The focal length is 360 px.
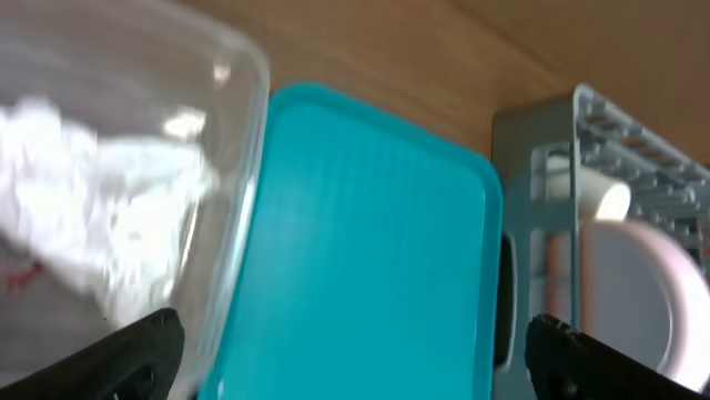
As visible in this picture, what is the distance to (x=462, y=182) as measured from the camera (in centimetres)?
42.5

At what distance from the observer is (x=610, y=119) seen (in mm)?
454

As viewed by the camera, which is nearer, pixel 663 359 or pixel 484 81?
pixel 663 359

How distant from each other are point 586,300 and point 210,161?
36.6cm

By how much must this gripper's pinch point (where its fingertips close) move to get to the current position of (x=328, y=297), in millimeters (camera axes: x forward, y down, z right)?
(224, 51, -23)

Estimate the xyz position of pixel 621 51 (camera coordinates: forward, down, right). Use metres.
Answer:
(0.512, -0.215, 0.381)

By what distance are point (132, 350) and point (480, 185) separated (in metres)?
0.420

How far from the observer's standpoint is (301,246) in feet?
1.026

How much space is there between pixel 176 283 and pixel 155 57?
158mm

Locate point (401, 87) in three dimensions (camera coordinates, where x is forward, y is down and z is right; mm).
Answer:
(401, -127, 50)

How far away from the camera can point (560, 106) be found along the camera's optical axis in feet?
1.338

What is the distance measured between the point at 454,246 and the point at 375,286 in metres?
0.115

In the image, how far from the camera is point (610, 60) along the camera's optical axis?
0.532 meters

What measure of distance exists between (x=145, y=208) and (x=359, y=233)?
18.9 cm

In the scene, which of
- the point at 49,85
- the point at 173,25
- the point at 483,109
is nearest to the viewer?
the point at 49,85

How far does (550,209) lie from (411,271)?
0.555 ft

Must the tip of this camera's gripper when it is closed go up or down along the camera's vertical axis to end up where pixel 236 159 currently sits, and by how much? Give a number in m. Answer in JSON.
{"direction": "up", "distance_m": 0.057}

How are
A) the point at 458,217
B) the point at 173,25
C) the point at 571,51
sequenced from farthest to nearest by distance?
the point at 571,51 → the point at 458,217 → the point at 173,25

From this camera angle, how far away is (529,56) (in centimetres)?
54.6

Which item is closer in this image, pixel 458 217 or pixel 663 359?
pixel 663 359

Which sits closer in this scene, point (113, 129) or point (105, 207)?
point (105, 207)

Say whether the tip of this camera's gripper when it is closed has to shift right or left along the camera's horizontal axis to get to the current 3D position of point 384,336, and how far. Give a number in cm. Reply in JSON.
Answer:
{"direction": "right", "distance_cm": 2.8}

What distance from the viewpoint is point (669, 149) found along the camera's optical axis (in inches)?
20.58

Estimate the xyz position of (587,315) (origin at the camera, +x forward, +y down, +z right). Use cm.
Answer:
(34.4, 10.9, 22.3)

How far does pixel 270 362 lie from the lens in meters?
0.285

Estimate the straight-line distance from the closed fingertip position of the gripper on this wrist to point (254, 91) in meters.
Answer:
0.155

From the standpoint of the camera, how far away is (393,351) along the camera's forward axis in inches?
13.64
